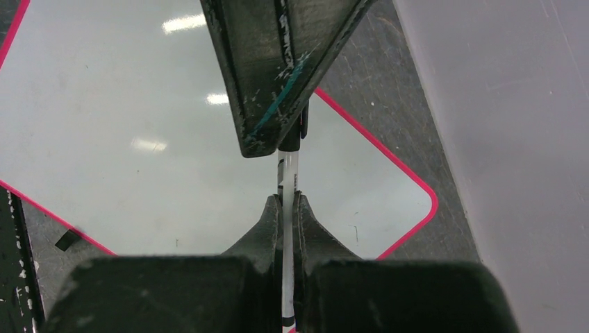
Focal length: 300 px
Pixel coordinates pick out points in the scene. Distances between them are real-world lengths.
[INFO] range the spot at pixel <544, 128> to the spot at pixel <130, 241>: 64 centimeters
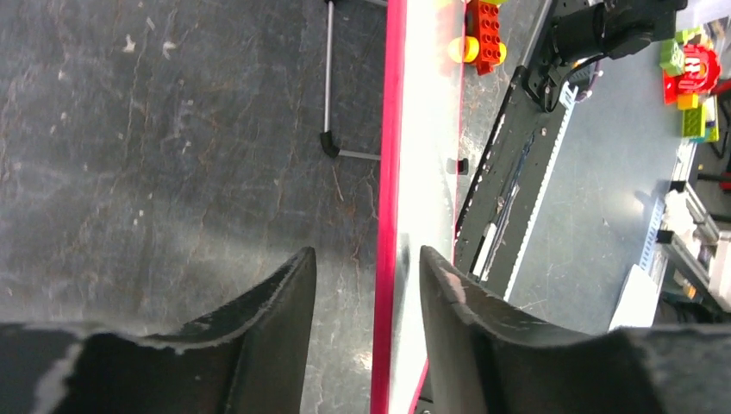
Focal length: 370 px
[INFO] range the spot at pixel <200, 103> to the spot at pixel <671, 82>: 88 centimeters
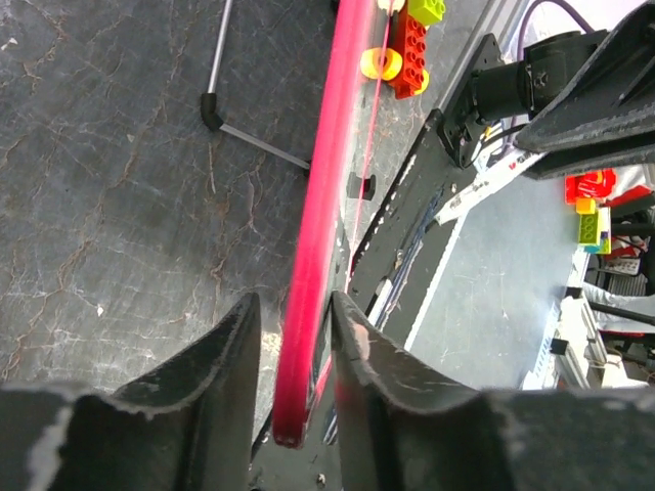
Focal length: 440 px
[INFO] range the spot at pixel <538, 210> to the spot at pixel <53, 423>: 81 centimeters
